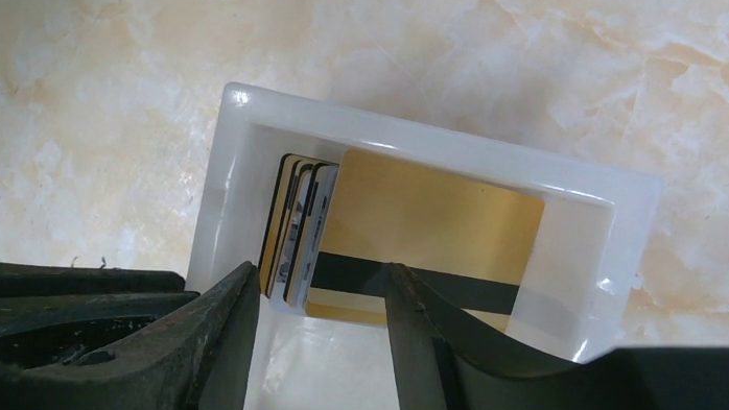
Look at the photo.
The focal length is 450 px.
Q1. how much to nudge the hand left or right for the white rectangular plastic tray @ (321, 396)
A1. Left: 3 millimeters

